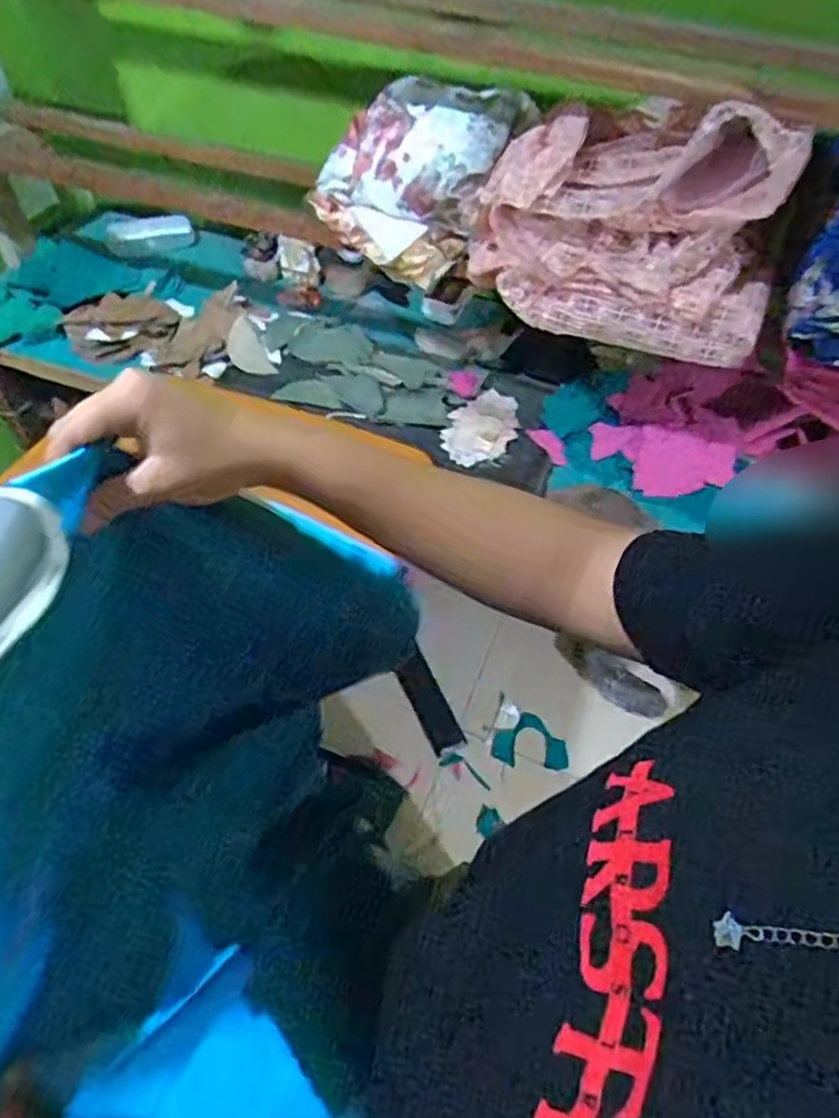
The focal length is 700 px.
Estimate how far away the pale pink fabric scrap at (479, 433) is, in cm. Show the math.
Edges: (442, 449), (517, 402)
Physical size ~ 13.0 cm
Size in the image = sqrt((517 - 442)**2 + (449 - 402)**2) = 89 px
Depth = focal length * physical size / size in the image = 700 * 13.0 / 89 = 102.2 cm
